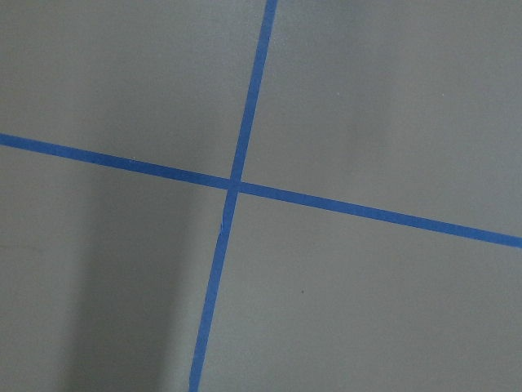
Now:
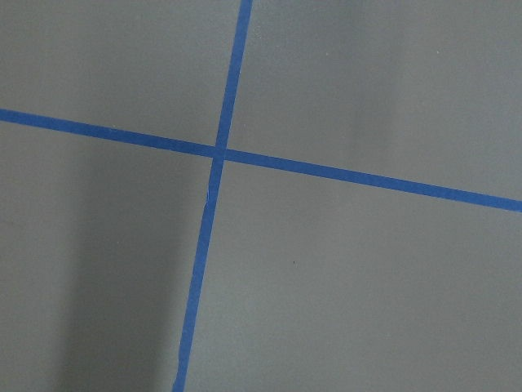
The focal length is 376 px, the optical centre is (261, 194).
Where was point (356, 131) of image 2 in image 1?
[364, 167]
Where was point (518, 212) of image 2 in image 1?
[517, 248]
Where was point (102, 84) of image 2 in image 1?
[124, 117]
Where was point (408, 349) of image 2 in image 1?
[410, 378]
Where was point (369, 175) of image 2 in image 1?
[375, 209]
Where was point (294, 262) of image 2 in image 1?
[303, 291]
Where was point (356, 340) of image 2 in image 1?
[360, 368]
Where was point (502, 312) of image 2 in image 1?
[501, 343]
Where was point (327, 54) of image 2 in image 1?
[338, 94]
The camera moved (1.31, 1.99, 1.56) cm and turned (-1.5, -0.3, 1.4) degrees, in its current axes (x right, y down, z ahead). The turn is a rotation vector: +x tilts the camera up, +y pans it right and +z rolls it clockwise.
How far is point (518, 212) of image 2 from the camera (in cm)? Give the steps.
In image 1: (517, 248)
Lens distortion: small
Corrected for the turn = (517, 248) rotated by (1.5, 0.3, -1.4) degrees = (520, 232)
Shift in y = 232 - 212 = 20 px
Pixels from centre = 232 - 194 = 38 px
Depth = (focal length × move down - pixels from centre × move ahead) / shift = (376 × 1.99 - 38 × 1.56) / 20 = (748.24 - 59.28) / 20 = 688.96 / 20 = 34.4 cm
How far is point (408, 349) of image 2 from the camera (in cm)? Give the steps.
In image 1: (410, 378)
Lens distortion: small
Corrected for the turn = (410, 378) rotated by (1.5, 0.3, -1.4) degrees = (415, 363)
Shift in y = 363 - 349 = 14 px
Pixels from centre = 363 - 194 = 169 px
Depth = (focal length × move down - pixels from centre × move ahead) / shift = (376 × 1.99 - 169 × 1.56) / 14 = (748.24 - 263.64) / 14 = 484.6 / 14 = 34.6 cm
